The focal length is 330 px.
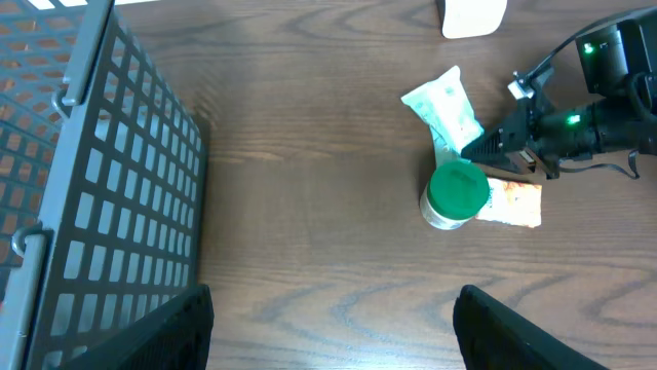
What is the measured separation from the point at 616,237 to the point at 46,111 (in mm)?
768

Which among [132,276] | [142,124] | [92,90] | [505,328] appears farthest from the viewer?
[142,124]

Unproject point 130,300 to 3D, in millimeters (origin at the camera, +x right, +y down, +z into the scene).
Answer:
(-176, 101, 291)

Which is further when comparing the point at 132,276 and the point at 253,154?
the point at 253,154

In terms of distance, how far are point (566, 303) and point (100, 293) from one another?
49.2 cm

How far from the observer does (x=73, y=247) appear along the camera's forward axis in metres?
0.223

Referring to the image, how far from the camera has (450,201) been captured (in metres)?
0.367

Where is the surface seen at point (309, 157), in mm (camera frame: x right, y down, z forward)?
(-32, -41, 493)

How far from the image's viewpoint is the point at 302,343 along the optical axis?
0.417 meters

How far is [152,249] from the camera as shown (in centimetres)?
33.1

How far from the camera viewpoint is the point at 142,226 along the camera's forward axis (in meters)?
0.313

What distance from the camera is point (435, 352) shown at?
1.318ft

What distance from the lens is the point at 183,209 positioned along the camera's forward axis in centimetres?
40.5

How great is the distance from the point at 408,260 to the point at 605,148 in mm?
242

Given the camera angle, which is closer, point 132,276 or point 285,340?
point 132,276

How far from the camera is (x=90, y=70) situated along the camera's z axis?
0.236 meters

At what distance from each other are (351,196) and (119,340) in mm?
411

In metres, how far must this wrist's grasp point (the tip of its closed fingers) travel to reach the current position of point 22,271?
0.199

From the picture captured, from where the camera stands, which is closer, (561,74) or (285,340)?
(285,340)

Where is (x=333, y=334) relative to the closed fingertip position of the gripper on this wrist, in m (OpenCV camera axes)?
(0.004, 0.153, 0.322)

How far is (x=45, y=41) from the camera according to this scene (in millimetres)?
356

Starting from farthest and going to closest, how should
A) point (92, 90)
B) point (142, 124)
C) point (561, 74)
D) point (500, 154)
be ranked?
point (561, 74) → point (500, 154) → point (142, 124) → point (92, 90)

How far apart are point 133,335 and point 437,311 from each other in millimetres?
410

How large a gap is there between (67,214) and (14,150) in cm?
31.6

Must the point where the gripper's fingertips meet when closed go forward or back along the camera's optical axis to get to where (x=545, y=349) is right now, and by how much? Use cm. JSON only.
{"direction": "back", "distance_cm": 3.5}

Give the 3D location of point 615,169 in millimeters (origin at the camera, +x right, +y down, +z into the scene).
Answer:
(386, -22, 447)

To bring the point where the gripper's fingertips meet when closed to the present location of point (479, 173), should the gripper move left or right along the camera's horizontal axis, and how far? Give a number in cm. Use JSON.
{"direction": "right", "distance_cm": 16.6}
